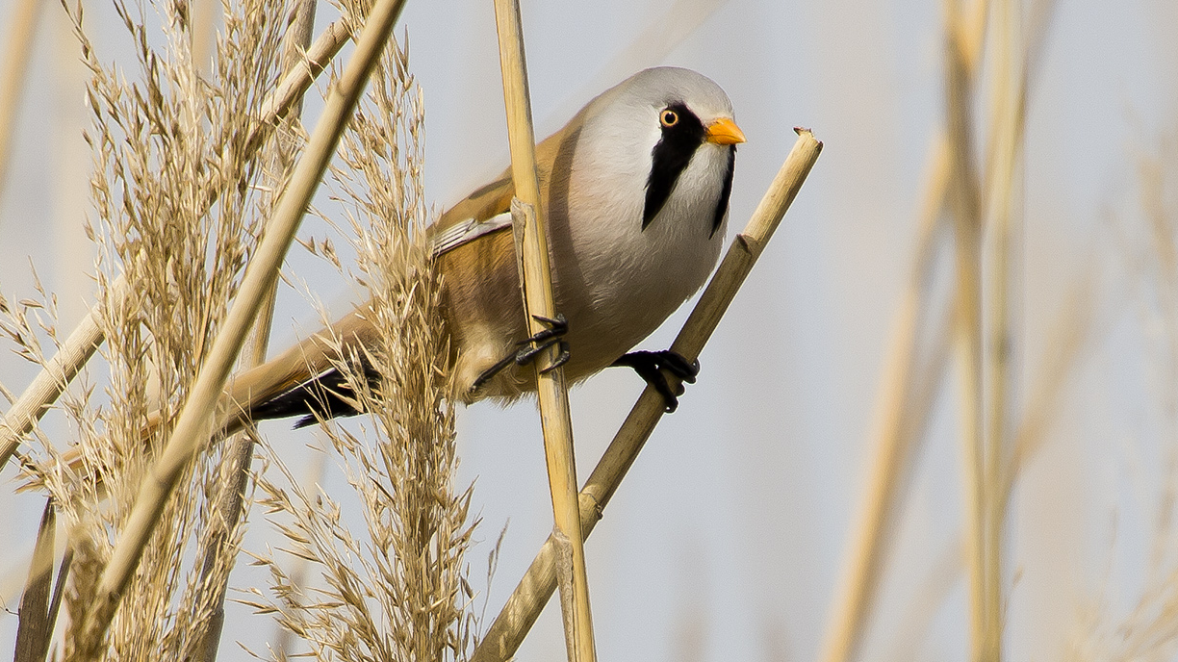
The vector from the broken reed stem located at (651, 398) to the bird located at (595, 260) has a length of 51 mm.
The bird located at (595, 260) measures 60 mm across.
